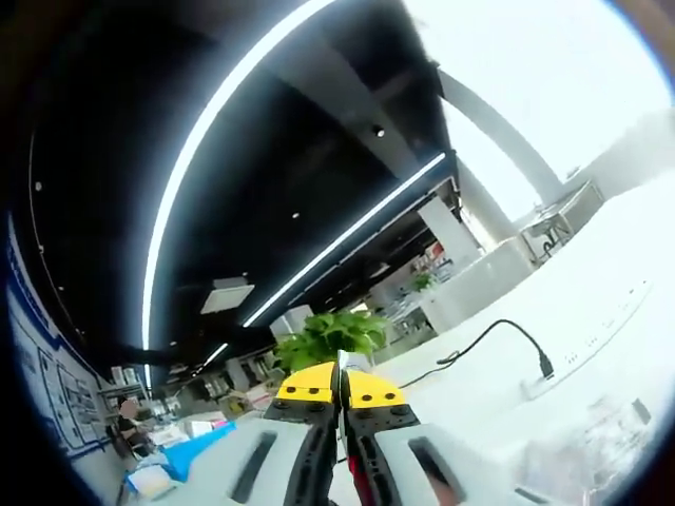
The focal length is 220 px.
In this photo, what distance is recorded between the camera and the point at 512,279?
718mm

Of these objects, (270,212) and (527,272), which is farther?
(270,212)

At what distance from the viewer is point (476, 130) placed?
210.8 centimetres

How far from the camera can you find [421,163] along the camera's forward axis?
3392 mm

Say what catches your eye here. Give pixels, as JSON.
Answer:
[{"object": "blue wall panels", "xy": [49, 381]}, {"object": "distant desks", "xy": [199, 421]}]

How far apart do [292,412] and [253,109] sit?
2154 mm

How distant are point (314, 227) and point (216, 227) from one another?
1.558 meters

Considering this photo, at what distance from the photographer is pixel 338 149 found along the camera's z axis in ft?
7.916

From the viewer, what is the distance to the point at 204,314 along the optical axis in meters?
3.791

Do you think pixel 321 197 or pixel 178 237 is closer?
pixel 178 237

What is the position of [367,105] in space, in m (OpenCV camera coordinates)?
(0.179, -1.676, 2.004)

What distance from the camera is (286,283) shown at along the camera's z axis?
449.2cm

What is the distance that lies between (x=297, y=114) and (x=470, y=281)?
2.032m

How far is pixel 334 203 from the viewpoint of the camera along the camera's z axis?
3272 millimetres

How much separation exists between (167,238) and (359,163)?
2.671 metres

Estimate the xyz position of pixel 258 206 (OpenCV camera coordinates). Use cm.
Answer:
(-114.6, -67.5, 256.3)

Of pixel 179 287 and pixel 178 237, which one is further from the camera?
pixel 179 287

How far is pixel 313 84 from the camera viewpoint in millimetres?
1544
